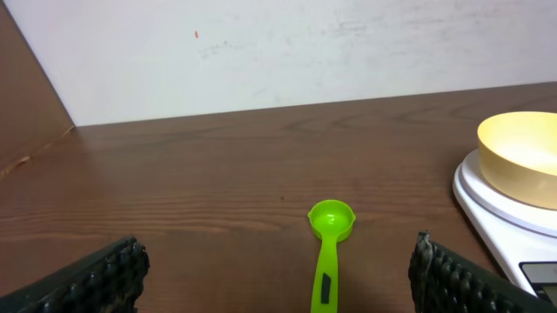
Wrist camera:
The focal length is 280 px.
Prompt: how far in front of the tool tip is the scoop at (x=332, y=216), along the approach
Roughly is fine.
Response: 7 inches

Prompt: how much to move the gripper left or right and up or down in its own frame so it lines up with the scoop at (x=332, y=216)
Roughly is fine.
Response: right 2 inches; down 5 inches

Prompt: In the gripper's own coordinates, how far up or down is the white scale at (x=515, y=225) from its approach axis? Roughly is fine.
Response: down 4 inches

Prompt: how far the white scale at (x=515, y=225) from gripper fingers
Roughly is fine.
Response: 10 inches

